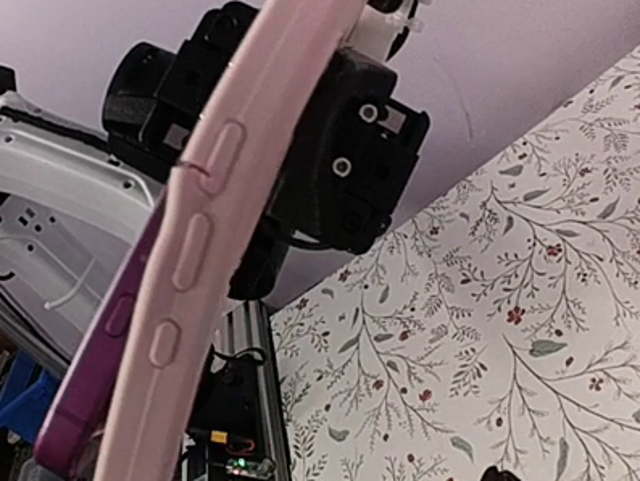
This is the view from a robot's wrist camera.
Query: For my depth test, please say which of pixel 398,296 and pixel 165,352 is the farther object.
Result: pixel 398,296
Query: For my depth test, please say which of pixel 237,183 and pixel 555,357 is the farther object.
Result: pixel 555,357
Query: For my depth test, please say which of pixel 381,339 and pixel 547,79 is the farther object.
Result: pixel 547,79
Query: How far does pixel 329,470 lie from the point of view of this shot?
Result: 0.458 meters
